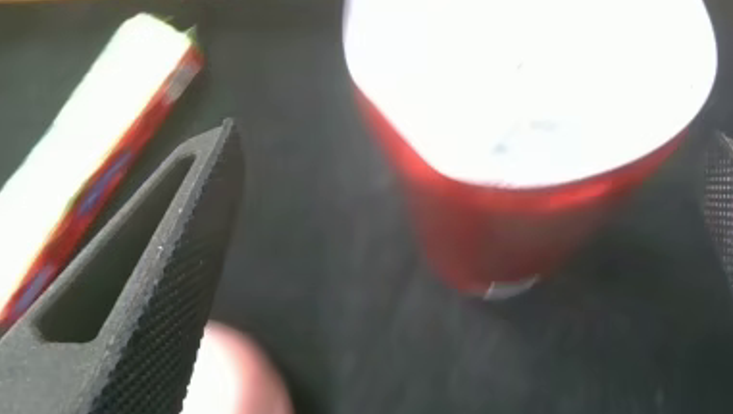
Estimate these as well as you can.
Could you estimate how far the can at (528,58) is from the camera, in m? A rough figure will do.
That's 0.10 m.
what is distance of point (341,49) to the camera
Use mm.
It's about 262 mm away.
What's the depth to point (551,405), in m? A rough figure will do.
Point (551,405) sits about 0.22 m away.
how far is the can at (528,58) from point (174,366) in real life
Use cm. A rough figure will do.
They're about 7 cm apart.
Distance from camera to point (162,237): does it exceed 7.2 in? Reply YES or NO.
NO
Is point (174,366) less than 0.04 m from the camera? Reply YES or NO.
NO
